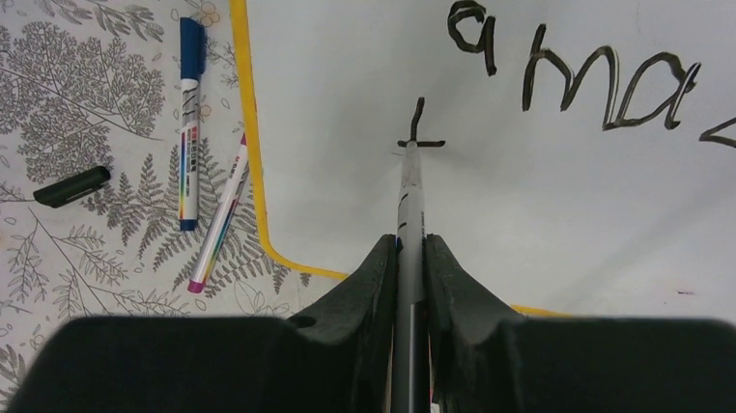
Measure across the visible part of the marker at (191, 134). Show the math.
True span: about 14.0 cm
Edge pixels: (191, 230), (192, 19)
Apparent span = sqrt((192 - 191)^2 + (230 - 19)^2) = 211 px
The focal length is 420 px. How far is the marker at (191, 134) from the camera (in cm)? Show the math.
Depth = focal length * true span / apparent span = 420 * 14.0 / 211 = 27.9 cm
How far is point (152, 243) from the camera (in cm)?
27.3
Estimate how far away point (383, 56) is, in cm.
15.3
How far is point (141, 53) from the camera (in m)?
0.281
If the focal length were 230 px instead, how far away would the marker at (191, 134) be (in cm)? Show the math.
Depth = focal length * true span / apparent span = 230 * 14.0 / 211 = 15.3 cm
